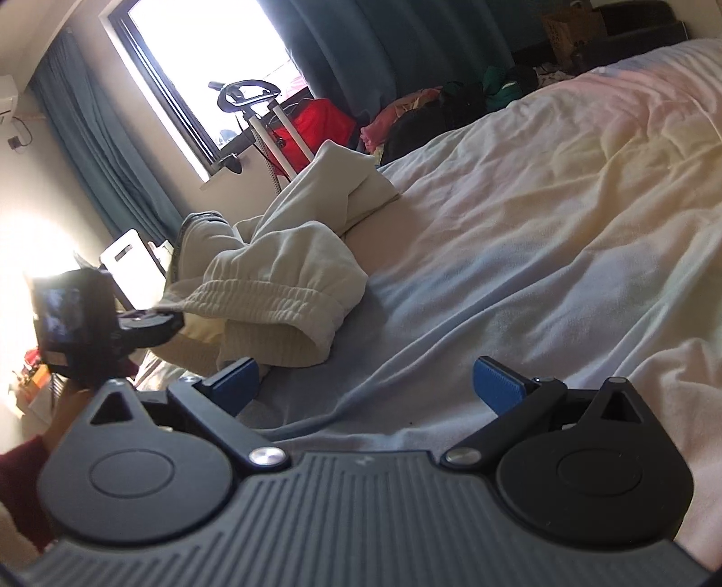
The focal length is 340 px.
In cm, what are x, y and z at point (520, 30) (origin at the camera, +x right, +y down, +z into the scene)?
(71.6, -118.6, 113.5)

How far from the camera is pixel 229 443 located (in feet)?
0.199

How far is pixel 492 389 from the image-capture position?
11.1 cm

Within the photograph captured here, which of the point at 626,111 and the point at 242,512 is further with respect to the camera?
the point at 626,111

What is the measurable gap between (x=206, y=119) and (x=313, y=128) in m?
0.912

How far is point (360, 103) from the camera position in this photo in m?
1.368

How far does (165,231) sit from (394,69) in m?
1.564

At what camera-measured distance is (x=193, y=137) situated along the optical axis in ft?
5.435

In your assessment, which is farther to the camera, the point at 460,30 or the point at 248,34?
the point at 248,34

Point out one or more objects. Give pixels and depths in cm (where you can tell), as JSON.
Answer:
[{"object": "red bag", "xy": [320, 121], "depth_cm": 121.1}, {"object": "pale bedsheet", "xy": [541, 225], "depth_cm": 27.5}, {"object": "window", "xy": [203, 67]}, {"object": "black-and-white stand", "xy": [252, 100], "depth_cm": 99.9}]

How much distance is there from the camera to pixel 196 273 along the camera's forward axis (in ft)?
1.169

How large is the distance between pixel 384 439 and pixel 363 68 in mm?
1523

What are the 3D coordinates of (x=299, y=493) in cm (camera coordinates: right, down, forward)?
(-1.1, 3.5, 4.7)

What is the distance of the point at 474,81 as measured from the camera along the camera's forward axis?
1311mm

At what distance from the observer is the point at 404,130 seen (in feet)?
3.364

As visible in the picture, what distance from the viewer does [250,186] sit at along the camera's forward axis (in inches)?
67.43

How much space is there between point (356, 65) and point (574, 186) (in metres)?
1.348
